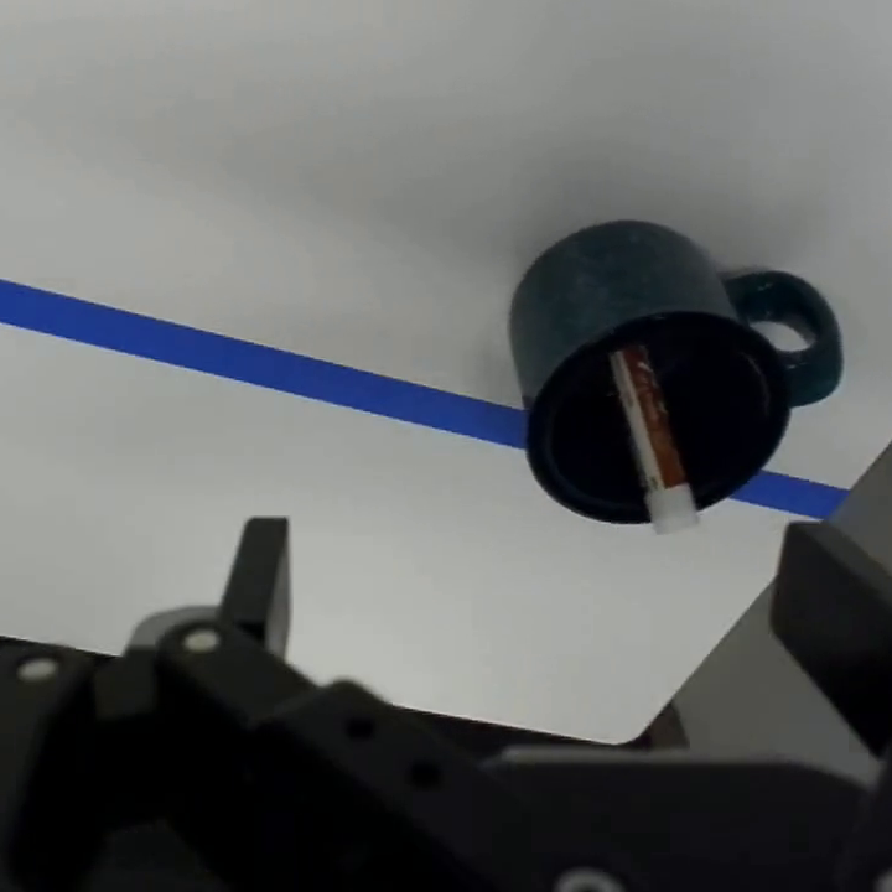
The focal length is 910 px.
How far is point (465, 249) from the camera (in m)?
0.406
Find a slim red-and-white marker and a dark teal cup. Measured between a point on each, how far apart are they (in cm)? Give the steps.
Slim red-and-white marker: pixel (669, 497), depth ~ 35.7 cm
Dark teal cup: pixel (626, 286), depth ~ 35.3 cm
Offset across the image ~ 8.4 cm
Depth offset = 35.7 - 35.3 = 0.4 cm
Straight-line distance = sqrt(offset across the image**2 + depth offset**2) = sqrt(8.4**2 + 0.4**2) = 8.4 cm
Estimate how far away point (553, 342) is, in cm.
36.0
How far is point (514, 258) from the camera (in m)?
0.408
